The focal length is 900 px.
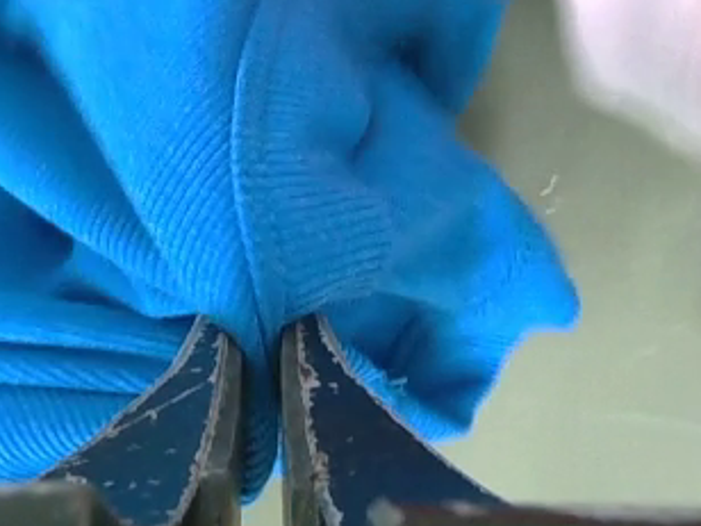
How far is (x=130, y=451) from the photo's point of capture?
8.4 centimetres

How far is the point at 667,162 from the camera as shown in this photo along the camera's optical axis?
0.743 ft

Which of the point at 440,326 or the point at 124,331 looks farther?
the point at 440,326

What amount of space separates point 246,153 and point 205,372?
0.039 m

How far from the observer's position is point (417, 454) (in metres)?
0.087

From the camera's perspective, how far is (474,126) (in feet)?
0.758

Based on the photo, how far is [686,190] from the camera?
0.748 feet

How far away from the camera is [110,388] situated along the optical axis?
14.9cm

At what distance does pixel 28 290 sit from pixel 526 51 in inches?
5.22

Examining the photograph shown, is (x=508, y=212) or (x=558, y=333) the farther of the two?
(x=558, y=333)

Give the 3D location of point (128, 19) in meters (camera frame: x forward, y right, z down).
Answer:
(0.147, -0.038, -0.041)

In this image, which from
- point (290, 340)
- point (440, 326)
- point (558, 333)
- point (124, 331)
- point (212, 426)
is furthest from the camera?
point (558, 333)

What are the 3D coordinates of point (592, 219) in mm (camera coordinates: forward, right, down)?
(235, 62, -12)

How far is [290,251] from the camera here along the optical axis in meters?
0.132

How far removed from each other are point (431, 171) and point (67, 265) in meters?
0.070

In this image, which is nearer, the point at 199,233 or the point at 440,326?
the point at 199,233

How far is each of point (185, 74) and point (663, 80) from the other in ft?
0.241

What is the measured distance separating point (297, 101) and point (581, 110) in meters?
0.106

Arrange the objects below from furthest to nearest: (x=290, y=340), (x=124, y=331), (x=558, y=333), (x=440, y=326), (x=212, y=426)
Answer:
(x=558, y=333) > (x=440, y=326) > (x=124, y=331) > (x=290, y=340) > (x=212, y=426)

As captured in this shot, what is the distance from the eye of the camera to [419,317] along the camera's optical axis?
0.543 feet

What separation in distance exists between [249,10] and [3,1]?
6.8cm

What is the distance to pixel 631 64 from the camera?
0.451 feet

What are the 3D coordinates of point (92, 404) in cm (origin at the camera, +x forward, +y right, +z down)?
(15.0, -4.4, 2.4)
